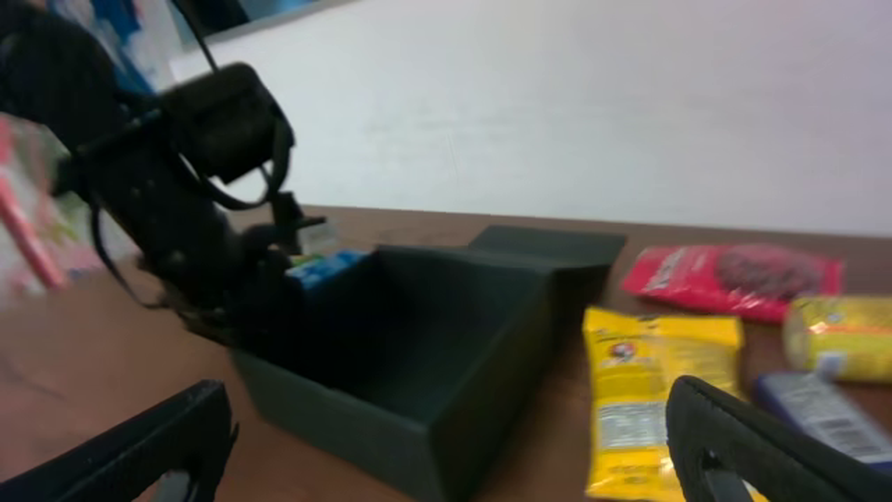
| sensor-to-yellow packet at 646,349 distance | 33 cm |
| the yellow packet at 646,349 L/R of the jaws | right |
